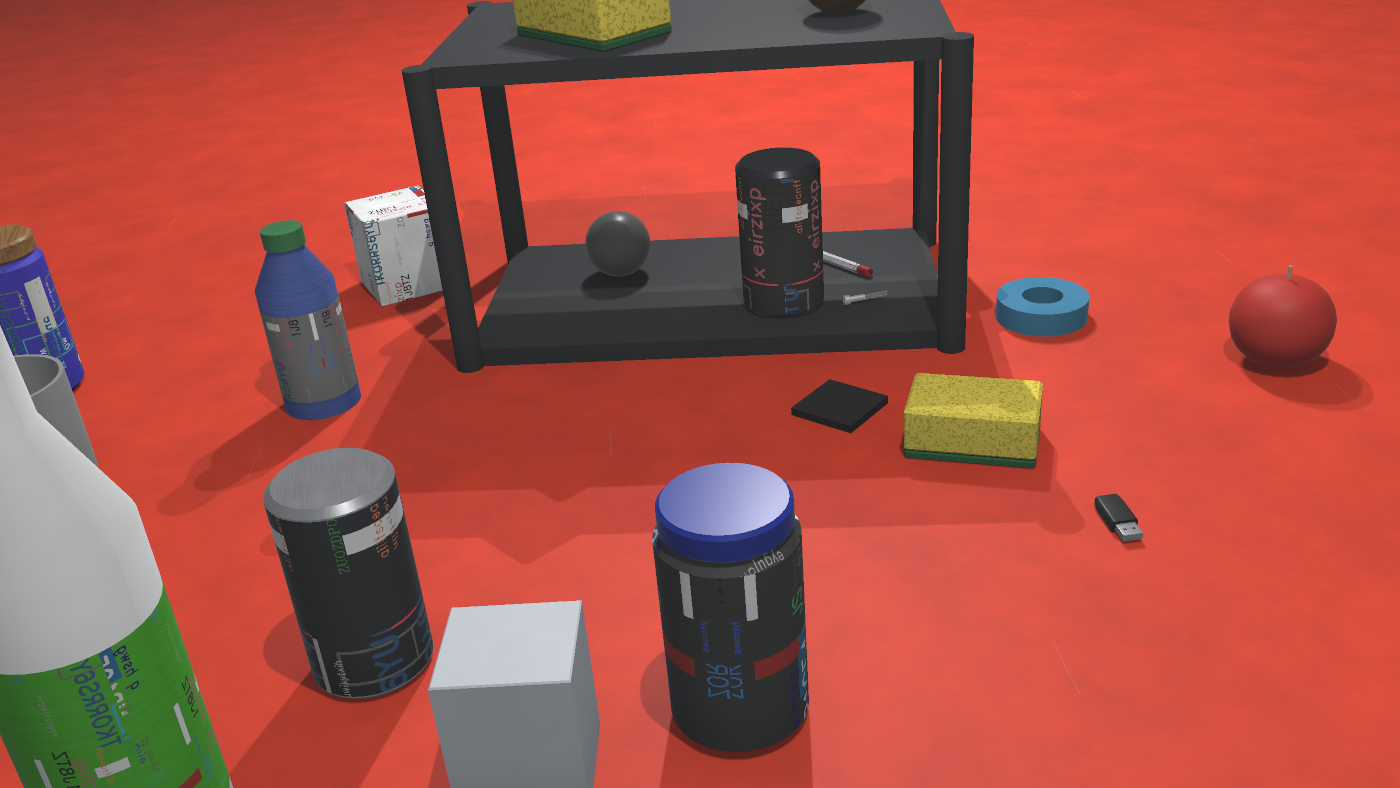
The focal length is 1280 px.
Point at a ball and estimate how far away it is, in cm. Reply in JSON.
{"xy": [617, 243], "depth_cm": 108.4}
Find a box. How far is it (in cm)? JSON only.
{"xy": [394, 245], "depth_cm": 112.2}
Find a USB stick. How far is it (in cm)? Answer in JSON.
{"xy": [1118, 517], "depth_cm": 76.2}
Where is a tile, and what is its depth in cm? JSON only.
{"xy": [839, 405], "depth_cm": 91.0}
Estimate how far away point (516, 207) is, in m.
1.173
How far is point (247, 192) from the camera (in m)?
1.452
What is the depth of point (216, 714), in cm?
68.1
